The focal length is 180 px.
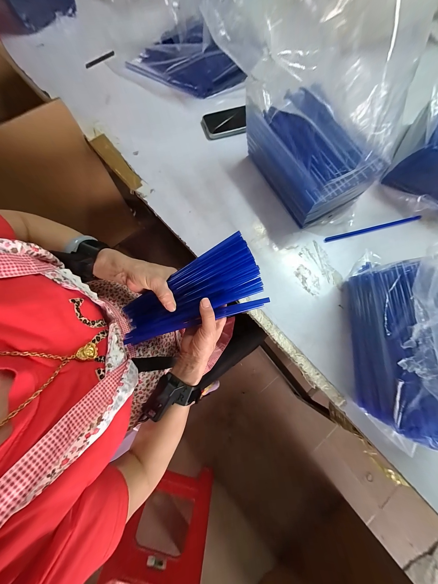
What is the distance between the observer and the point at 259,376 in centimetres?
106.8

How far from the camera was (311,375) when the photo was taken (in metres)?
0.358

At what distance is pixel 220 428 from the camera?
3.545 ft

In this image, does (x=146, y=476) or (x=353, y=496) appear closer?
(x=146, y=476)

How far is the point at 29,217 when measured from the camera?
308 millimetres

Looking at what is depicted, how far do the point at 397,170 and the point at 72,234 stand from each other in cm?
70.5

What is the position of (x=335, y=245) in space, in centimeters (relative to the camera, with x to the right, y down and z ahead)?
(26.9, -10.8, 42.6)

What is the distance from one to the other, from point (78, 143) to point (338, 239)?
2.312 ft

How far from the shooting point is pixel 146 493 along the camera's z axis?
27.5 centimetres

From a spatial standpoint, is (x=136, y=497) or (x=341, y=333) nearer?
(x=136, y=497)

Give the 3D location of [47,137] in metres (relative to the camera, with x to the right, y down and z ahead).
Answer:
(-0.424, -0.383, 0.455)

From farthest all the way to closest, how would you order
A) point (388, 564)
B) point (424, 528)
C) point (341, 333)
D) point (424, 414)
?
point (424, 528) → point (388, 564) → point (341, 333) → point (424, 414)

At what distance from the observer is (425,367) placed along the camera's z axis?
231 millimetres

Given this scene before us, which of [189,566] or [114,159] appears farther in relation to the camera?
[189,566]

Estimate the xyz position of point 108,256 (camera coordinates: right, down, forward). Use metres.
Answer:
(-0.186, -0.059, 0.309)

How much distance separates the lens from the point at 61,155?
0.499 meters

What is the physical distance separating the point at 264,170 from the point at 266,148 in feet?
0.193

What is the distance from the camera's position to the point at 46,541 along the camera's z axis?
0.143 m

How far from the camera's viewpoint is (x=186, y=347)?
318 mm

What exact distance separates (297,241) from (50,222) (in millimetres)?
487

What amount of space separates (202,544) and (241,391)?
534 millimetres

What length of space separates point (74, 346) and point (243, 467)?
3.486 ft

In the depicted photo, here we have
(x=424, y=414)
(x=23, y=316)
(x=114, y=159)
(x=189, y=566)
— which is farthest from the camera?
(x=189, y=566)
